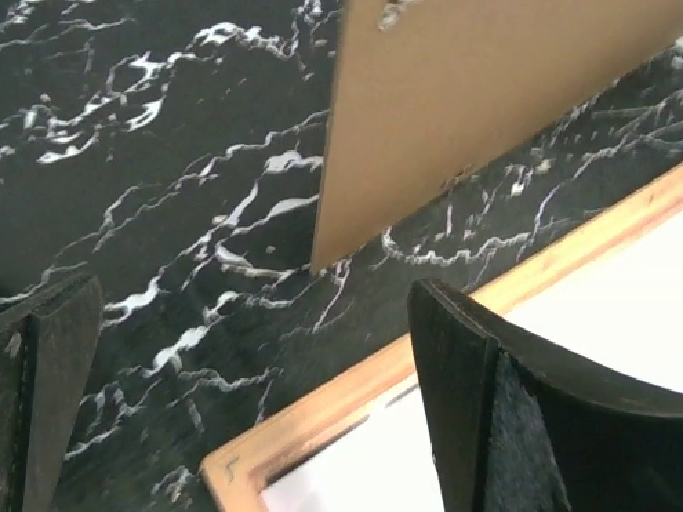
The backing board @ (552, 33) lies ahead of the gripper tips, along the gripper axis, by 12.3 cm.
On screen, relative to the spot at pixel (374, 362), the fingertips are higher.
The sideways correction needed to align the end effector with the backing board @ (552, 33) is 11.6 cm right.
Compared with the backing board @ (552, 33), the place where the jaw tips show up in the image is lower.
